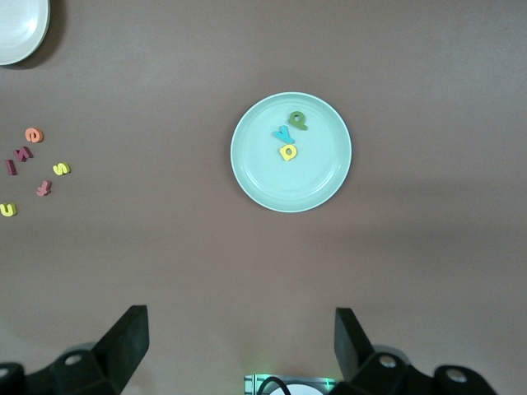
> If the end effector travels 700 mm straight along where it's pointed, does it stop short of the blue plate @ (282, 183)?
No
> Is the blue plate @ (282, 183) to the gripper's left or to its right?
Right
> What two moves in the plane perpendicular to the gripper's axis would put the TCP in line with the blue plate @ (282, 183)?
Right by 45 mm, up by 41 mm
